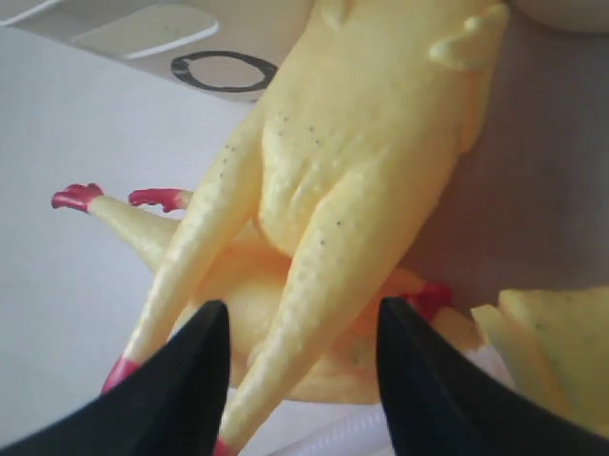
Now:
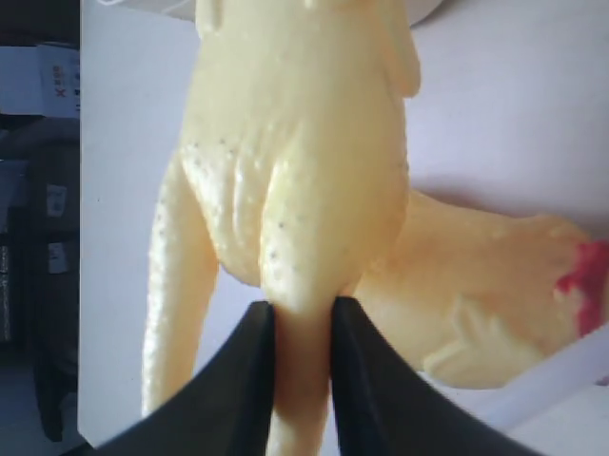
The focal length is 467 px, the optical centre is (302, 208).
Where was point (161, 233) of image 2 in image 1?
moved
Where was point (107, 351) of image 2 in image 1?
out of view
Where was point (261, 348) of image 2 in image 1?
on the gripper
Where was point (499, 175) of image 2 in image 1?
hidden
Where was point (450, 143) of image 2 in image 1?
hidden
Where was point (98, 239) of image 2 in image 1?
out of view
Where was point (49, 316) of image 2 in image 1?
out of view
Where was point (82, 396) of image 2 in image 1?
out of view
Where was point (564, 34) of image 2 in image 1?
hidden
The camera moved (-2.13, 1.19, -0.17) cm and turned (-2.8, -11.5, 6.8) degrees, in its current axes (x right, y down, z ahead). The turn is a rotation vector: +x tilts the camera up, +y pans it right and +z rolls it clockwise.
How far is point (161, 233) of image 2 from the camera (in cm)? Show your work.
In image 1: it moved, so can't triangulate
Estimated depth ≈ 14.7 cm
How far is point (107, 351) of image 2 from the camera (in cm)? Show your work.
In image 1: out of view, so can't triangulate
Estimated depth ≈ 67.7 cm
